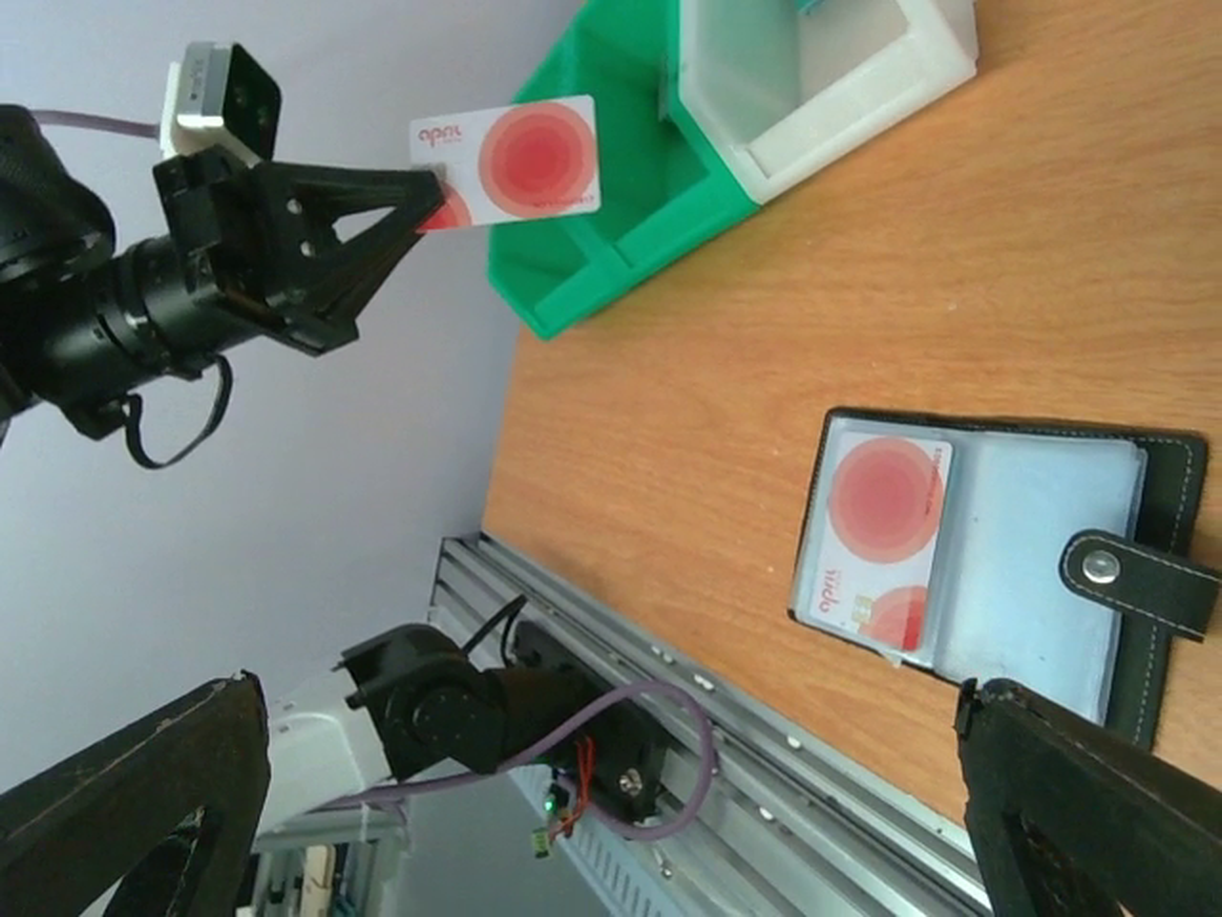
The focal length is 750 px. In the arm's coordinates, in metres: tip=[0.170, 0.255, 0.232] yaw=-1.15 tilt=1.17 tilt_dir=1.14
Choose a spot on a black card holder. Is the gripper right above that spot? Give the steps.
Black card holder: pixel (1165, 597)
Spot straight below the gripper: right of the image
Offset right in the image ≈ -0.014 m
Offset up in the image ≈ 0.030 m
Image right, in the arm's axes = (cos(yaw), sin(yaw)) = (cos(-1.15), sin(-1.15)) = (0.408, -0.913)
Image up, in the arm's axes = (-sin(yaw), cos(yaw)) = (0.913, 0.408)
Move = offset right × image right + offset up × image up = -0.014 × (0.408, -0.913) + 0.030 × (0.913, 0.408) = (0.022, 0.025) m
New position = tip + move = (0.170, 0.255) + (0.022, 0.025) = (0.192, 0.280) m
Length of the move = √(0.022² + 0.025²) = 0.033 m
Lined up (within 0.02 m)? 0.033 ≥ 0.02, so no
